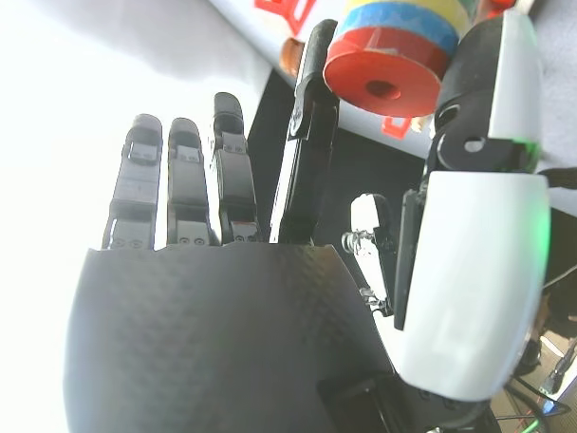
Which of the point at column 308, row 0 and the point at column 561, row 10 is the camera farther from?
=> the point at column 308, row 0
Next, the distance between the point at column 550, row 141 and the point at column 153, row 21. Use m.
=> 0.408 metres
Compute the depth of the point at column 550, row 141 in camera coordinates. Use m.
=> 0.296 metres
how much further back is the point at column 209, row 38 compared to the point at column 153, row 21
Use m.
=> 0.051 metres
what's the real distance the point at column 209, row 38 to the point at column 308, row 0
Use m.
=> 0.153 metres
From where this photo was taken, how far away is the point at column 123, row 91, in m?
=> 0.273 metres
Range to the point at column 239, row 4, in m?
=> 0.277 metres
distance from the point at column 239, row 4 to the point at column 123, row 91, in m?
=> 0.134 metres
